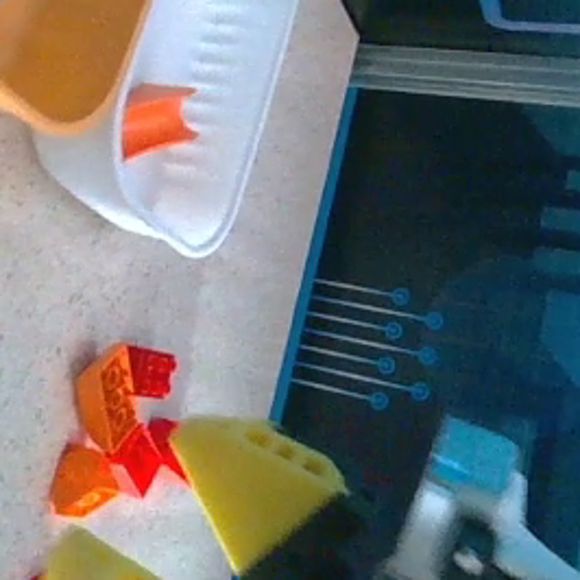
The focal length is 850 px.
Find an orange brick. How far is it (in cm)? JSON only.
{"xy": [158, 121], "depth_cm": 51.9}
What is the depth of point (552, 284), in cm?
84.4
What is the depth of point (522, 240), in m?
0.869
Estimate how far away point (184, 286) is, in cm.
63.7
